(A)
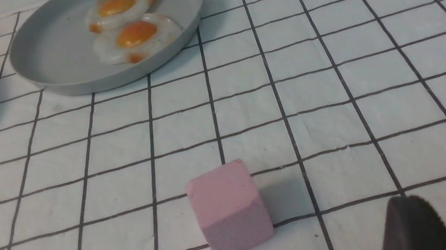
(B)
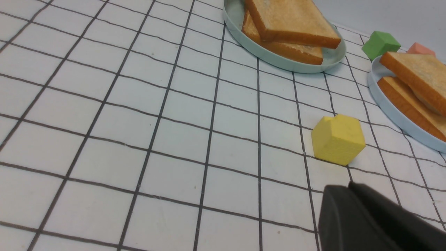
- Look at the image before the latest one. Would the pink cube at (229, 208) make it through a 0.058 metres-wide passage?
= yes
